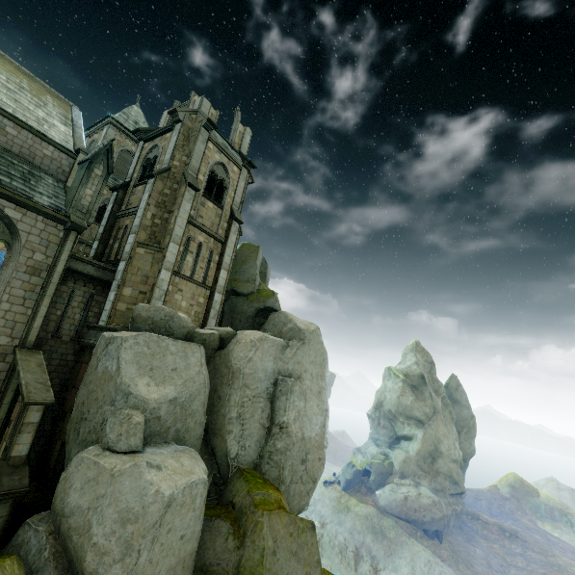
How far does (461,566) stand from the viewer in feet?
126

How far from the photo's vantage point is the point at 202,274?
20.0m

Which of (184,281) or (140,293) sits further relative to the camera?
(184,281)

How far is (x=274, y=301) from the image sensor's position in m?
23.6

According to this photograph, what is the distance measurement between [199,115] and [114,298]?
13.1 m

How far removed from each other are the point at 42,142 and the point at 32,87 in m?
6.94

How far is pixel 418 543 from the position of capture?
4049 cm

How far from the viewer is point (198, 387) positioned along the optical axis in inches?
544

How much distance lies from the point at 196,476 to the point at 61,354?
32.4 ft

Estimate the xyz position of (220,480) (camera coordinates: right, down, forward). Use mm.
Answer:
(-3138, 8961, 14286)

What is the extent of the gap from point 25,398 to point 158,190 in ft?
40.3

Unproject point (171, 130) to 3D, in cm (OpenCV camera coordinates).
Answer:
(-758, -1028, 2027)

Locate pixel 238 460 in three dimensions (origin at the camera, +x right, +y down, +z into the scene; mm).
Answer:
(-2332, 8224, 14570)

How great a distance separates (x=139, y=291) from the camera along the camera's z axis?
16.7 metres

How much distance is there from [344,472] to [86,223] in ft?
167

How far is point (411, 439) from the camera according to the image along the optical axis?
53.0 metres

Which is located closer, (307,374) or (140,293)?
(140,293)

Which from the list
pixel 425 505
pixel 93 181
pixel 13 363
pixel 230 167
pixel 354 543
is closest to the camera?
pixel 13 363

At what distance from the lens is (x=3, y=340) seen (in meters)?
13.4

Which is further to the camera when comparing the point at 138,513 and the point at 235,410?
the point at 235,410

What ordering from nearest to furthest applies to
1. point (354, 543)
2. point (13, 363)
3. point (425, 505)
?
point (13, 363)
point (354, 543)
point (425, 505)

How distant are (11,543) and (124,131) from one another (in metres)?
32.9

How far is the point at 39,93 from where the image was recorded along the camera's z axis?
20447 mm
